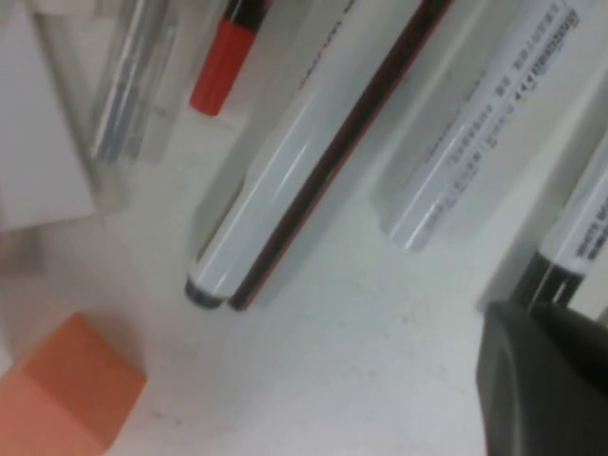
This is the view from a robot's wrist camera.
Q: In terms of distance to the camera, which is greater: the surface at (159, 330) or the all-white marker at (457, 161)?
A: The surface at (159, 330).
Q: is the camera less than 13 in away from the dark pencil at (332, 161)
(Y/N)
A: Y.
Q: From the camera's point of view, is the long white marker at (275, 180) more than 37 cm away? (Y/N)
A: N.
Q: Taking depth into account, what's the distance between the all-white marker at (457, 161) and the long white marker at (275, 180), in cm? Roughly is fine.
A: 5 cm.
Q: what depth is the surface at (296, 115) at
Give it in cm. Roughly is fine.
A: 16 cm.
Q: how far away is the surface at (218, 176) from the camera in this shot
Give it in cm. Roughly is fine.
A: 19 cm.
